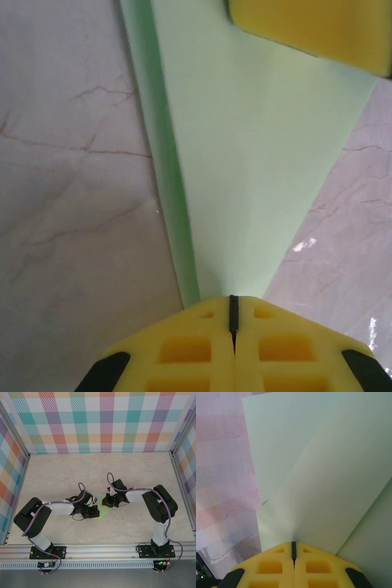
Prompt: How far should the hand move laterally to line up with the paper @ 245,154, in cm?
Response: Right by 0.3 cm

Prompt: How far does the hand have to reach forward to get level with the paper @ 245,154, in cm?
Response: 1.6 cm

Prompt: Identify whether the end effector should move up or down in the wrist image to point at the paper @ 245,154.
Response: Up

